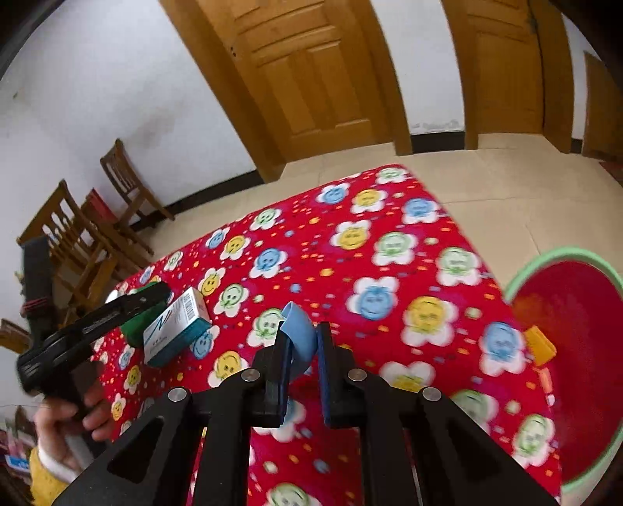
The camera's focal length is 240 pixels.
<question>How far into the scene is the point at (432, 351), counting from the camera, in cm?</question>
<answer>13.3 centimeters</answer>
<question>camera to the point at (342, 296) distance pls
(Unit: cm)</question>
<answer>18.8 centimeters</answer>
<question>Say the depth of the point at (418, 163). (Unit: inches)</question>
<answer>45.4 inches</answer>
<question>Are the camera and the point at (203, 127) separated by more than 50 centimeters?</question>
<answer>yes</answer>
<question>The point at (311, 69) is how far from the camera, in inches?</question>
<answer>41.9 inches</answer>
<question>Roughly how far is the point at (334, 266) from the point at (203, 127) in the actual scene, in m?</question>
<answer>1.528 meters</answer>
